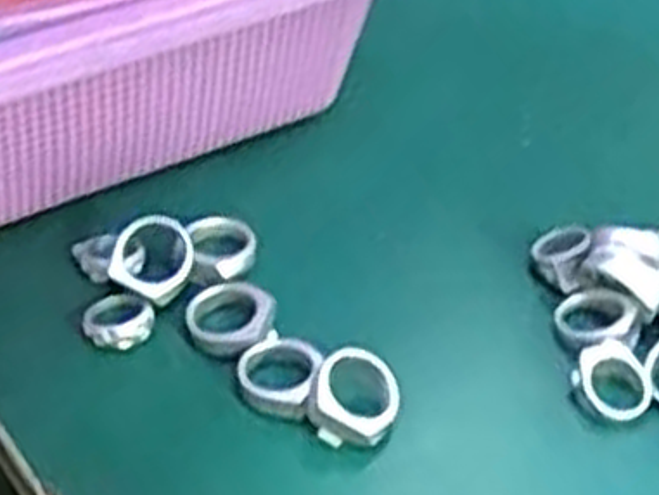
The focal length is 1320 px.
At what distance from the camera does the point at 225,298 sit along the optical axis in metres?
0.427

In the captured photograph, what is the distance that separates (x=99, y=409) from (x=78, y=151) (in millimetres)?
92

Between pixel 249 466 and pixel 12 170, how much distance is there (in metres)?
0.128

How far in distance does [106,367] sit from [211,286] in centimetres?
4.5

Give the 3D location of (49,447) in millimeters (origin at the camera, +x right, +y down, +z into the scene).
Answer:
(-82, 58, 383)

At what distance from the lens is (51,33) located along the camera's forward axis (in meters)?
0.393

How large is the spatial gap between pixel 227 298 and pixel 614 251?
0.126 meters

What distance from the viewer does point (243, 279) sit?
0.435 meters

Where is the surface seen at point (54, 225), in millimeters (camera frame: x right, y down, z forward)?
(-96, -8, 455)

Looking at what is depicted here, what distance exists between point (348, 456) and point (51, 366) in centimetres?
9.8

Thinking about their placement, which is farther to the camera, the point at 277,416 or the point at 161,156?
the point at 161,156

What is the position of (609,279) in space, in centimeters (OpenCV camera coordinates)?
(9.1, 1.0, 43.3)

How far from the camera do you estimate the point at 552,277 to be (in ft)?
1.467

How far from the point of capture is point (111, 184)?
47.0 cm

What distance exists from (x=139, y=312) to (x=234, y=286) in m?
0.032

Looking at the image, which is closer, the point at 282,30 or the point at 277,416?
the point at 277,416

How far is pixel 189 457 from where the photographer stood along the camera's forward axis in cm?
38.9

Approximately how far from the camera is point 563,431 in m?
0.402

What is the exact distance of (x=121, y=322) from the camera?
1.376 ft

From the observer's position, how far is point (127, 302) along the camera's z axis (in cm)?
42.8
